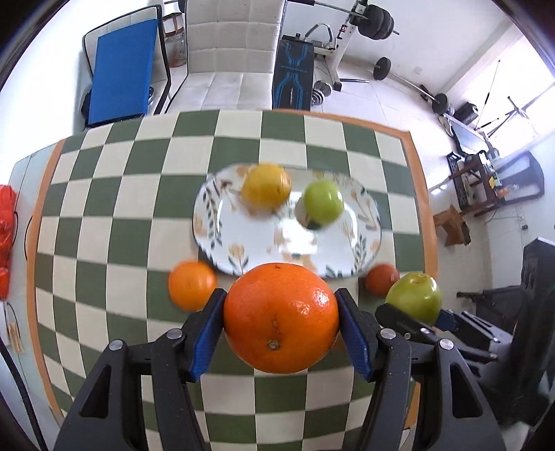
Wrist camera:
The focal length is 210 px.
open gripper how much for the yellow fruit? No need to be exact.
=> 6 cm
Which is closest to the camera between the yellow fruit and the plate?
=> the yellow fruit
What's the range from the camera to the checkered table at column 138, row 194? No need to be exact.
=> 28 cm
